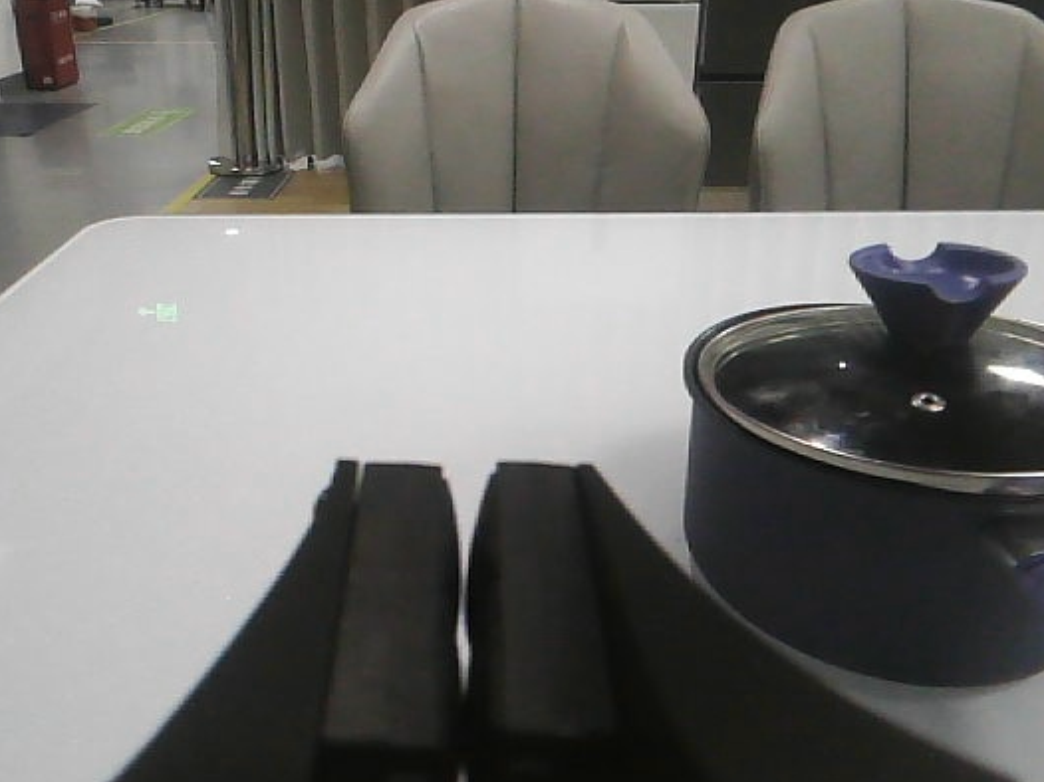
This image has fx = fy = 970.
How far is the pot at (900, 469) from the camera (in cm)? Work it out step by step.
Real size ≈ 15.4 cm
Opposite edges: (897, 257), (897, 679)
Apparent size = 679 - 257 = 422 px
Depth = focal length * real size / apparent size = 970 * 15.4 / 422 = 35.4 cm
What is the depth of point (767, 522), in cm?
36.6
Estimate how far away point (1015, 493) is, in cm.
30.9
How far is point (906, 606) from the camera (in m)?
0.338
